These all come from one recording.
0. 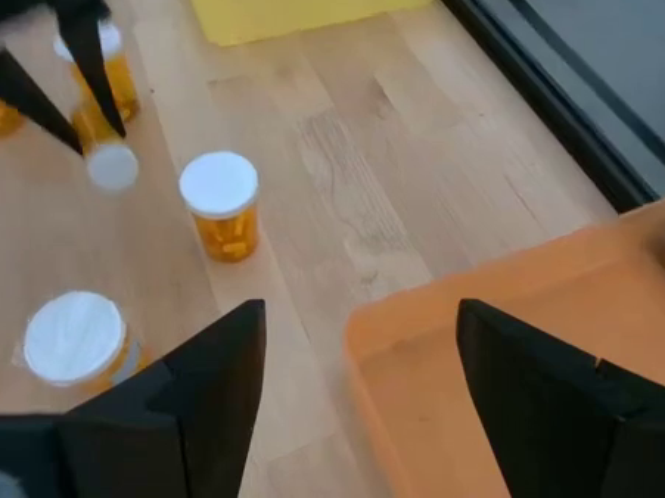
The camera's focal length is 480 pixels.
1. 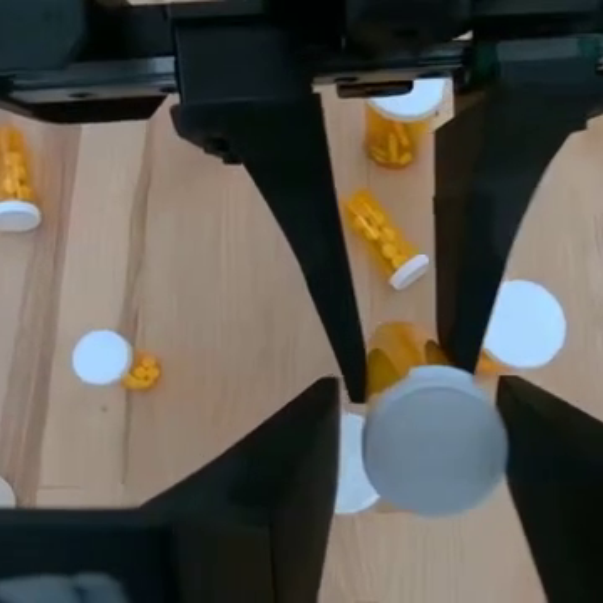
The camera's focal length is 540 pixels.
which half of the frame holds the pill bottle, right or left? right
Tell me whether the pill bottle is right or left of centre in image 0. left
